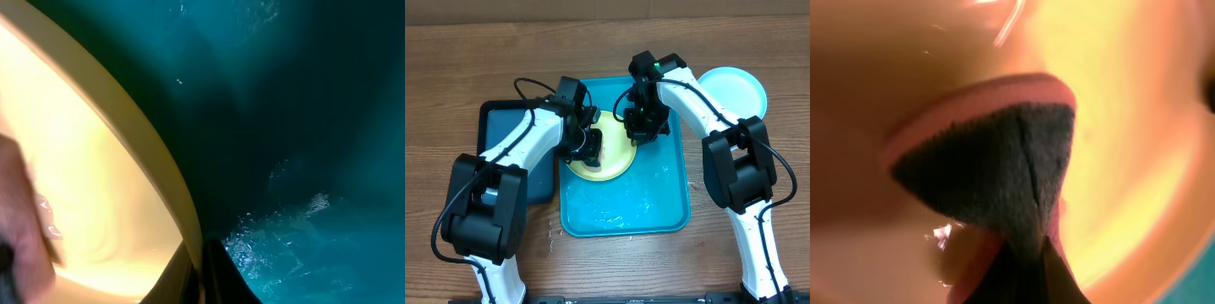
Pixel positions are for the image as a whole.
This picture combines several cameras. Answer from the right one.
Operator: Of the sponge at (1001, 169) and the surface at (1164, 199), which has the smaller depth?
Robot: Checking the sponge at (1001, 169) against the surface at (1164, 199), the one with less depth is the sponge at (1001, 169).
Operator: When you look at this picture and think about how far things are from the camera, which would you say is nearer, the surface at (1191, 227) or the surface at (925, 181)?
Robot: Of the surface at (1191, 227) and the surface at (925, 181), the lower depth value goes to the surface at (925, 181).
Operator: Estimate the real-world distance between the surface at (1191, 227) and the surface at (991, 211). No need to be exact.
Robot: The surface at (991, 211) lies at a distance from the surface at (1191, 227) of about 11 centimeters.
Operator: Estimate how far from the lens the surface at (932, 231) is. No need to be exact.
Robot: From the viewpoint of this photo, the surface at (932, 231) is 10 centimeters away.
